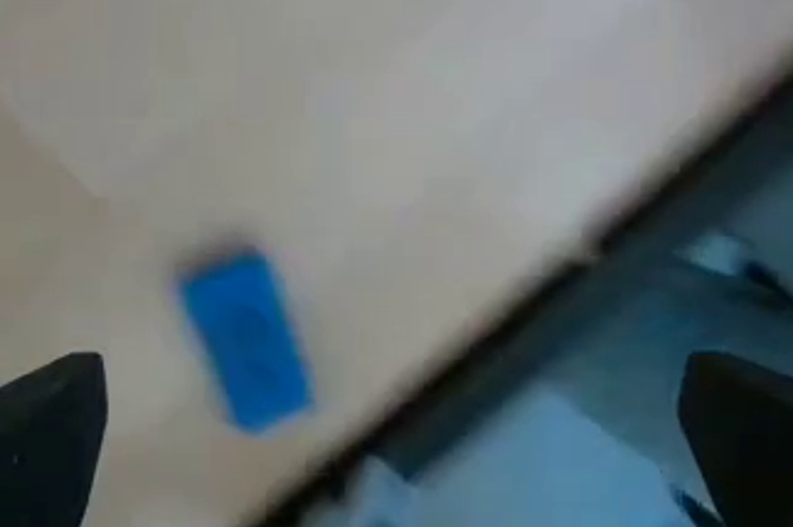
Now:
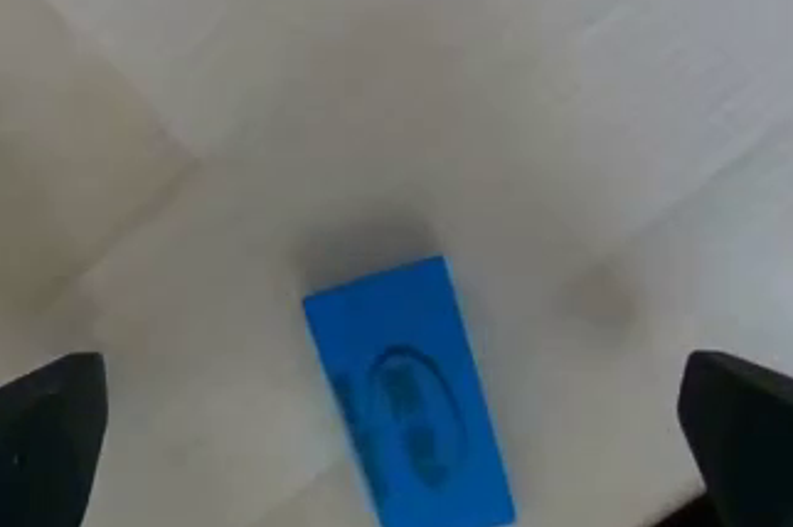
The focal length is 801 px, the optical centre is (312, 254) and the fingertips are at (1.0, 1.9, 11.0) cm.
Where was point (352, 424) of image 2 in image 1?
[215, 359]
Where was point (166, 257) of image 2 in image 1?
[88, 265]
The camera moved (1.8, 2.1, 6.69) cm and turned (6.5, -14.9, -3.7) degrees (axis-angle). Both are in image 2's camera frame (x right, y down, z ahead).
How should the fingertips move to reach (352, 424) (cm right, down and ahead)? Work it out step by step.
Match in image 1: (215, 359)
Lens distortion: small
With the camera's turn undone = (215, 359) rotated by (-6.5, 14.9, 3.7) degrees = (415, 454)
Disparity in x = 415 - 352 = 63 px
Pixels from centre = 415 - 312 = 103 px
Depth = (focal length × move right - pixels from centre × move ahead) / disparity = (801 × 1.8 - 103 × 6.69) / 63 = (1441.8 - 689.07) / 63 = 752.73 / 63 = 11.9 cm
Right of the camera = (x - centre x) × depth / focal length = (352 - 312) × 11.9 / 801 = 0.6 cm
Down from the camera = (y - centre y) × depth / focal length = (424 - 254) × 11.9 / 801 = 2.5 cm
Offset = (right, down, depth) - fingertips = (0.6, 2.5, 11.9) - (1.0, 1.9, 11.0) = (-0.4, 0.6, 0.9) cm
Between the fingers? maybe
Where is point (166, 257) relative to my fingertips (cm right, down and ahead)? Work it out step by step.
Match in image 1: (88, 265)
Lens distortion: small
With the camera's turn undone = (88, 265) rotated by (-6.5, 14.9, 3.7) degrees = (298, 347)
Disparity in x = 298 - 166 = 132 px
Pixels from centre = 298 - 312 = -14 px
Depth = (focal length × move right - pixels from centre × move ahead) / disparity = (801 × 1.8 - (-14) × 6.69) / 132 = (1441.8 - (-93.66)) / 132 = 1535.46 / 132 = 11.6 cm
Right of the camera = (x - centre x) × depth / focal length = (166 - 312) × 11.6 / 801 = -2.1 cm
Down from the camera = (y - centre y) × depth / focal length = (257 - 254) × 11.6 / 801 = 0.0 cm
Offset = (right, down, depth) - fingertips = (-2.1, 0.0, 11.6) - (1.0, 1.9, 11.0) = (-3.1, -1.9, 0.6) cm
Between the fingers? maybe
